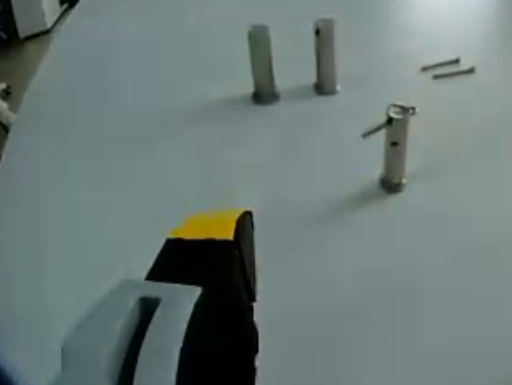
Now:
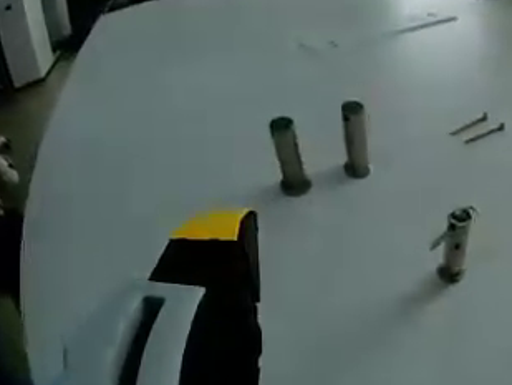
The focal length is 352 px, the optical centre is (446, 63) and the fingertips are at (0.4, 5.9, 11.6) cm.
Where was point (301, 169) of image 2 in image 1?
[271, 81]
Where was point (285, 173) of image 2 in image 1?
[257, 84]
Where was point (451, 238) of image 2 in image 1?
[388, 134]
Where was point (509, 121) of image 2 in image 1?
[481, 66]
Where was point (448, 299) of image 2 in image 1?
[389, 203]
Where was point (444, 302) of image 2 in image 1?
[385, 206]
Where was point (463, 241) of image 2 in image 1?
[401, 140]
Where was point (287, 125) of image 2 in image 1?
[263, 33]
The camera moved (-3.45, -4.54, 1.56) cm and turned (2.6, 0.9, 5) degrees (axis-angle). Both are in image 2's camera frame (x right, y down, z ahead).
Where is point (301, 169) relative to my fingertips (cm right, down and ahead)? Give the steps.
Same point in image 1: (271, 81)
Lens distortion: too large to triangulate
Depth: about 25.3 cm
Right of the camera: about -11.5 cm
Down from the camera: about 8.4 cm
From the fingertips = (right, down, depth) - fingertips = (-11.5, 8.4, 25.3) - (0.4, 5.9, 11.6) = (-11.9, 2.5, 13.7) cm
Is that point where the fingertips would close? no
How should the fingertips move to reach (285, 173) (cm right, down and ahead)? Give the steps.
Same point in image 1: (257, 84)
Lens distortion: too large to triangulate
Depth: about 24.6 cm
Right of the camera: about -12.6 cm
Down from the camera: about 8.6 cm
From the fingertips = (right, down, depth) - fingertips = (-12.6, 8.6, 24.6) - (0.4, 5.9, 11.6) = (-13.0, 2.7, 13.0) cm
Is that point where the fingertips would close? no
